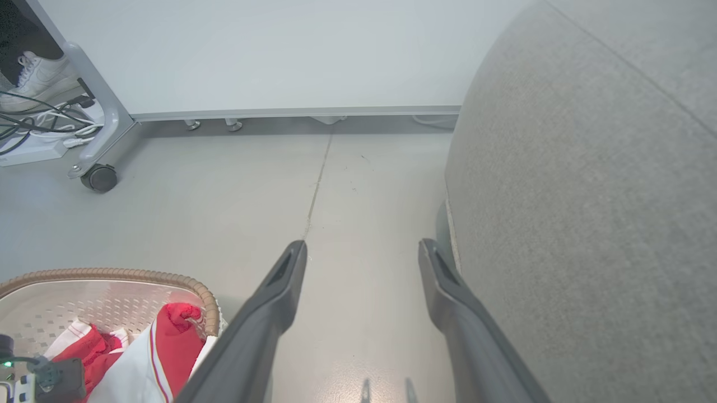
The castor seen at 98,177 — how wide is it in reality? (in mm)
60 mm
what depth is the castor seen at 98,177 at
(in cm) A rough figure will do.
56 cm
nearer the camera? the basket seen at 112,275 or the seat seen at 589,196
The seat
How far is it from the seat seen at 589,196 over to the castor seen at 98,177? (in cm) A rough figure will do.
78 cm
